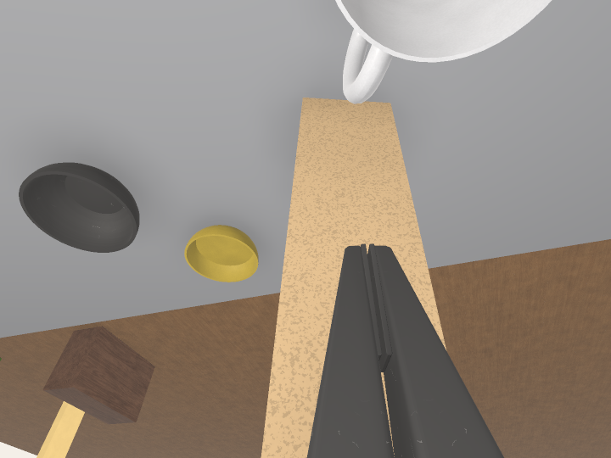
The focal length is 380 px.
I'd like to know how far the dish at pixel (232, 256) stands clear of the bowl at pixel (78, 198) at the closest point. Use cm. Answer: 4.2
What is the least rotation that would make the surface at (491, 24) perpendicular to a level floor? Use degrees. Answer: 0
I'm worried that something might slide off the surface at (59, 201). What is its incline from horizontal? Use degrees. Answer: 43
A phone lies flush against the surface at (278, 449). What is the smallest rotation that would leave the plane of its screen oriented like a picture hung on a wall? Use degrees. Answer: 0
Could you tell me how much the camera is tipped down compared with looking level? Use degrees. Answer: 45
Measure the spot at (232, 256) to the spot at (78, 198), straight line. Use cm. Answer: 14.3
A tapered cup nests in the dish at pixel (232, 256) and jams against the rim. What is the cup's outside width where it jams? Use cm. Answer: 6.4
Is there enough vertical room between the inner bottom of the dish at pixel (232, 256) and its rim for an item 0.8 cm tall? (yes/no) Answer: yes
